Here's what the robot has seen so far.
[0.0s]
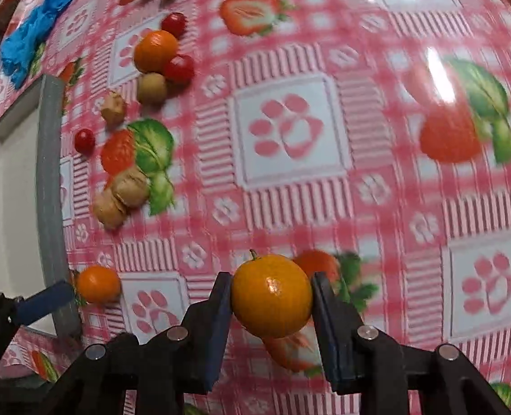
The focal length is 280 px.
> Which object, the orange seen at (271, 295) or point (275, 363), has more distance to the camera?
point (275, 363)
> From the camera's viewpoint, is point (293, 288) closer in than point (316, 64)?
Yes
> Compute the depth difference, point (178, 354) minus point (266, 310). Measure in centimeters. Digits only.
-2.8
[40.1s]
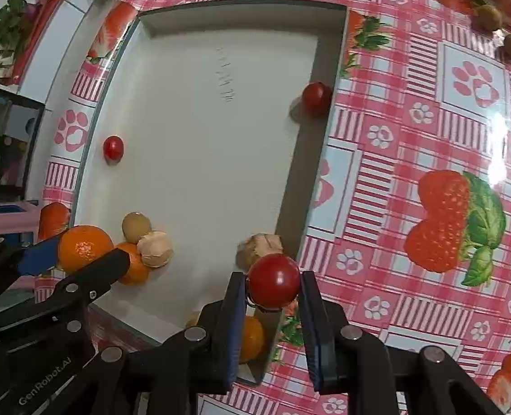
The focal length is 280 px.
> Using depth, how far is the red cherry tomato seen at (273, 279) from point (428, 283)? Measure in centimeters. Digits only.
13.9
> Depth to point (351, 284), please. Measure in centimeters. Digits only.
18.8
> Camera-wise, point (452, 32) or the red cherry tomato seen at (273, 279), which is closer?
red cherry tomato seen at (273, 279)
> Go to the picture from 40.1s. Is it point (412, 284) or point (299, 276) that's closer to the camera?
point (299, 276)
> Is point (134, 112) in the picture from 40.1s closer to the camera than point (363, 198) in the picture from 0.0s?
No
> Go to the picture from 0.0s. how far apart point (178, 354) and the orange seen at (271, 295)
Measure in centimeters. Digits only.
4.0
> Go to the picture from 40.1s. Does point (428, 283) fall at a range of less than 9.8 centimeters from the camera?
No
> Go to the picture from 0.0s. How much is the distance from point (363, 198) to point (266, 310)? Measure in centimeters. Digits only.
10.7
